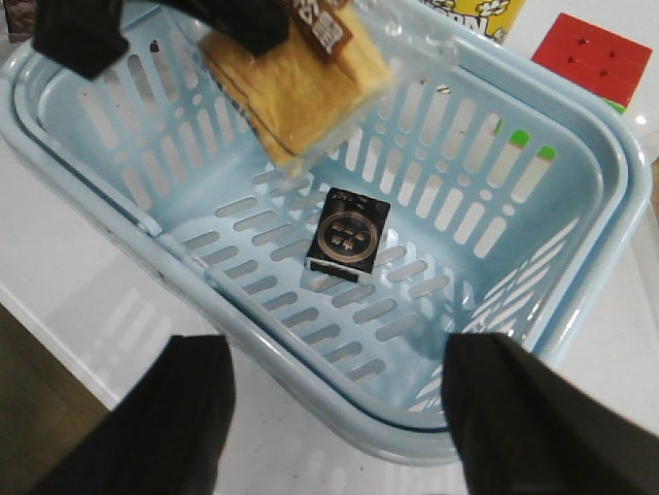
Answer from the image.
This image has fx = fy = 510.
<question>In three-dimensional space, how far apart are the spot at pixel <471, 21> and the spot at pixel <620, 463>? I need it in centimetres. Round it.</question>
<answer>46 cm</answer>
<question>distance from camera to the spot at pixel <471, 21>? I need it in centimetres. Round it.</question>
<answer>46 cm</answer>
<question>What's farther from the viewpoint: the spot at pixel <594, 408> or the spot at pixel <286, 454>?</question>
<answer>The spot at pixel <286, 454></answer>
<question>Which is the more faraway one, the spot at pixel <630, 121> or the spot at pixel <281, 442>?</question>
<answer>The spot at pixel <630, 121></answer>
<question>The spot at pixel <620, 463> is how far from the camera? I need it in centimetres. Round it.</question>
<answer>7 cm</answer>
<question>How far apart, point to point, are the spot at pixel <630, 121> and the spot at pixel <286, 454>? I need it in centimetres. Round it.</question>
<answer>47 cm</answer>
